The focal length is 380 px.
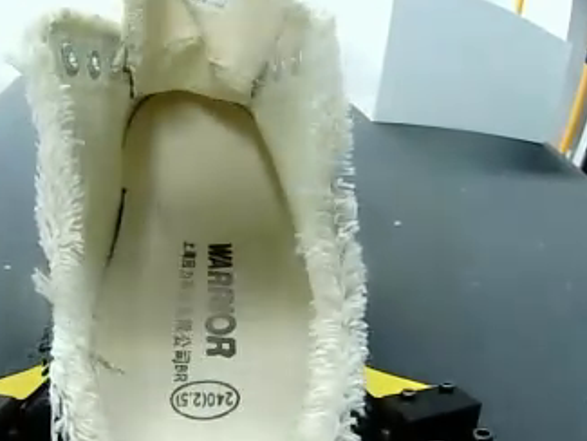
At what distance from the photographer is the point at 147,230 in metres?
0.123

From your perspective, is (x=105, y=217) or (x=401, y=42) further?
(x=401, y=42)

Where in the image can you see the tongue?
(212, 4)

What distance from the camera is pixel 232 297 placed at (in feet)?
0.386

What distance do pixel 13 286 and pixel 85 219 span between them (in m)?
0.072

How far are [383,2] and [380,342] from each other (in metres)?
0.275

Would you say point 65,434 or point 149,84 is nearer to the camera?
point 65,434

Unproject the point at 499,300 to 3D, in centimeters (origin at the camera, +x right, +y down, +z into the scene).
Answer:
(10.6, 3.8, 17.0)

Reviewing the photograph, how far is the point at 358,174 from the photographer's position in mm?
246

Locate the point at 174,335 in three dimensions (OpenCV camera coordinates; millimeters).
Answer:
(-34, 34, 103)

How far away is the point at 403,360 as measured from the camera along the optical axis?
0.134 metres

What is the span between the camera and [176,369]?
0.319ft

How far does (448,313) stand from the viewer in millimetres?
158

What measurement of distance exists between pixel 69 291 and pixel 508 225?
0.254 m

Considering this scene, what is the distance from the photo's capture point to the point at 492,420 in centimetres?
11.6

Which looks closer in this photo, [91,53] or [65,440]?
[65,440]

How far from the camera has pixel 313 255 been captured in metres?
0.100

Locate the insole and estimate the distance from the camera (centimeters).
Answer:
[201,291], 11.6 centimeters

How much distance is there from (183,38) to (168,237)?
8.2cm
